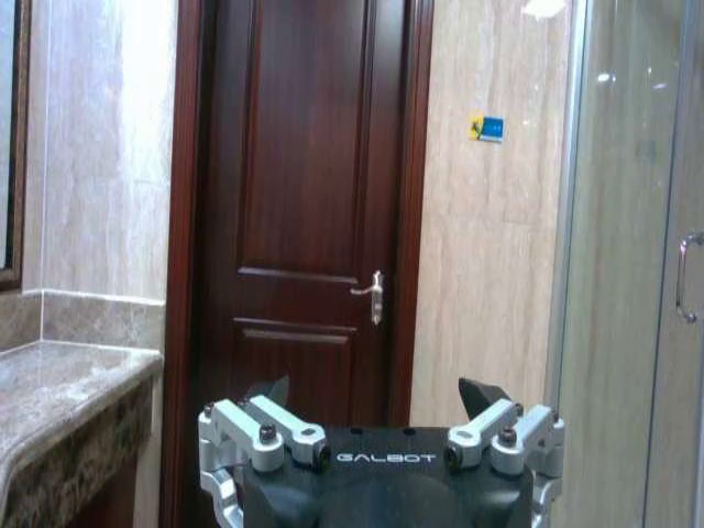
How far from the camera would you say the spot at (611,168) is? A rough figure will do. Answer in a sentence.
The distance from the camera to the spot at (611,168) is 44 inches.
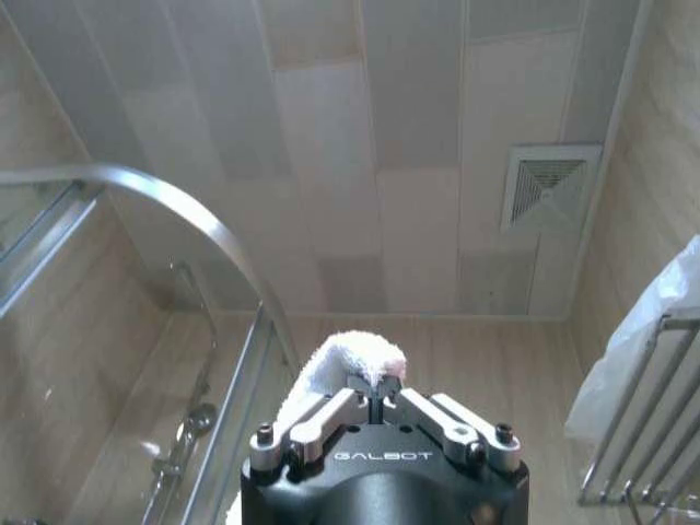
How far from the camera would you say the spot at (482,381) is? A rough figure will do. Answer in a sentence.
The distance from the camera to the spot at (482,381) is 57 inches.
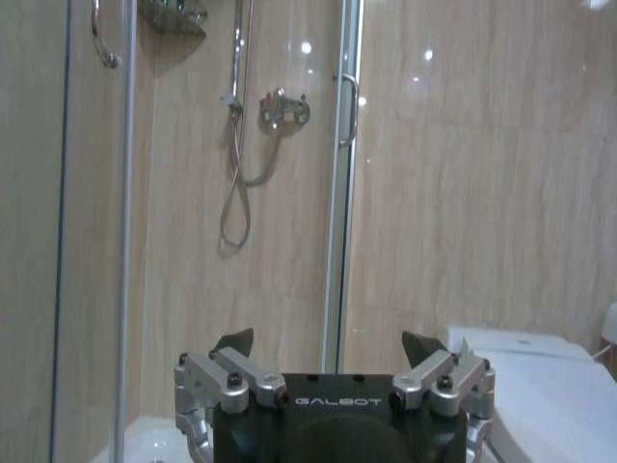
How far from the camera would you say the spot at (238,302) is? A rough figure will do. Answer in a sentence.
The distance from the camera to the spot at (238,302) is 51 inches.
